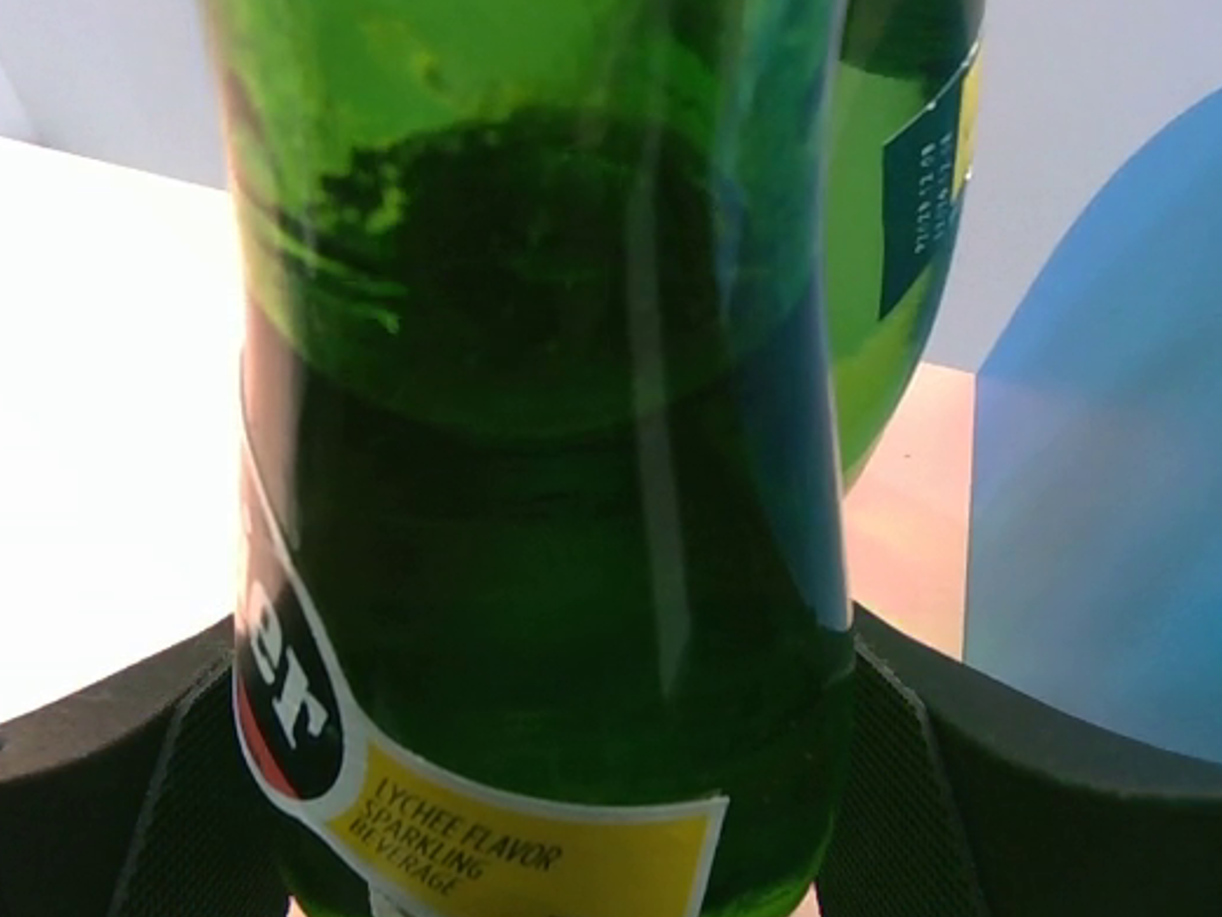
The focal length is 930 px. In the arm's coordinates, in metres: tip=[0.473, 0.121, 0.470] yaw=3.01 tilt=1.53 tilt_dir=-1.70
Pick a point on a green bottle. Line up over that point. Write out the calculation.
Green bottle: pixel (547, 613)
Going straight down, the gripper lands at: (546, 704)
Offset right in the picture ≈ -0.004 m
Offset up in the picture ≈ -0.042 m, ignoring height (the point only appears above the landing spot because of the viewpoint)
Picture right, in the arm's axes = (cos(yaw), sin(yaw)) = (cos(3.01), sin(3.01)) = (-0.991, 0.131)
Picture up, in the arm's axes = (-sin(yaw), cos(yaw)) = (-0.131, -0.991)
Move = offset right × picture right + offset up × picture up = -0.004 × (-0.991, 0.131) + (-0.042) × (-0.131, -0.991) = (0.009, 0.041) m
New position = tip + move = (0.473, 0.121) + (0.009, 0.041) = (0.482, 0.162) m
Length of the move = √(0.009² + 0.041²) = 0.042 m
Lined up before moving (within 0.02 m)? 0.042 ≥ 0.02, so no
